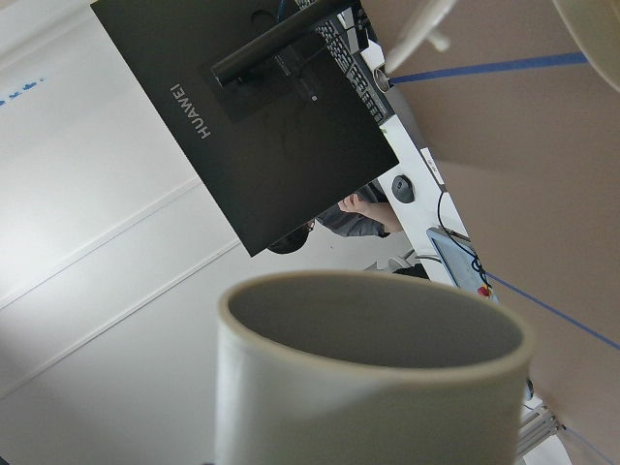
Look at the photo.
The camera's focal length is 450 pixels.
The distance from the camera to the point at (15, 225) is 243.8 centimeters.
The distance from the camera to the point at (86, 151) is 242.4 centimeters.
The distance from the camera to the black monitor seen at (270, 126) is 78.7 centimeters.
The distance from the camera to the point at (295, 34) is 72.3 centimeters.
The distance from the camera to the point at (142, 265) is 262.1 centimeters.
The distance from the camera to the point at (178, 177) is 255.1 centimeters.
